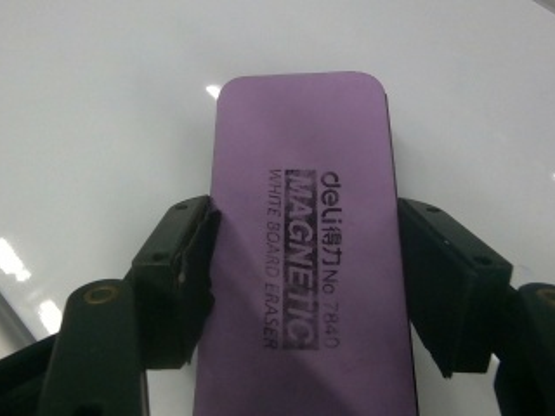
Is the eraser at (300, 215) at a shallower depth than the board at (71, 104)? Yes
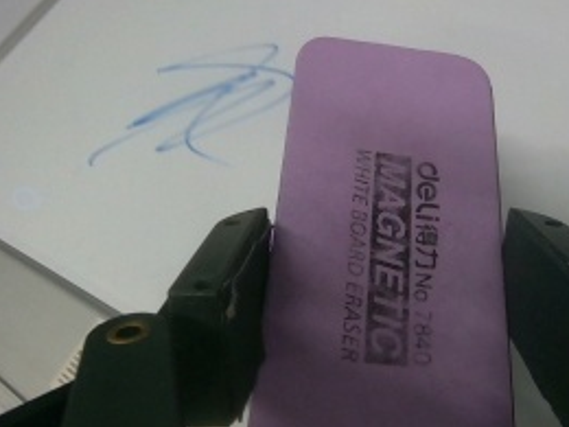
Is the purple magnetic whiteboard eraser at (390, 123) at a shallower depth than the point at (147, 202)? Yes
